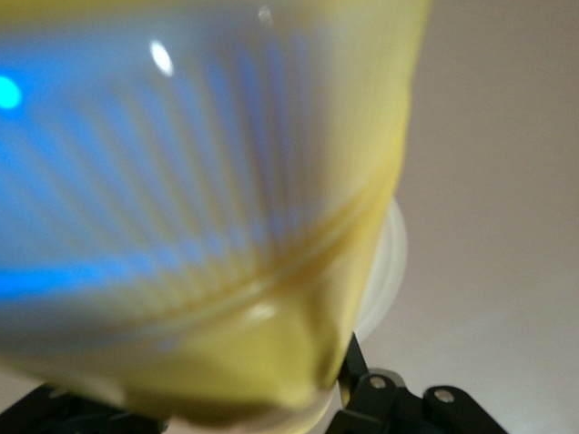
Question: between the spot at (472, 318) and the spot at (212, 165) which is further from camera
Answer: the spot at (472, 318)

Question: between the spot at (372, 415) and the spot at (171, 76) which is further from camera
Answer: the spot at (171, 76)

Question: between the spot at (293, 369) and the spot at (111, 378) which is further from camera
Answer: the spot at (111, 378)

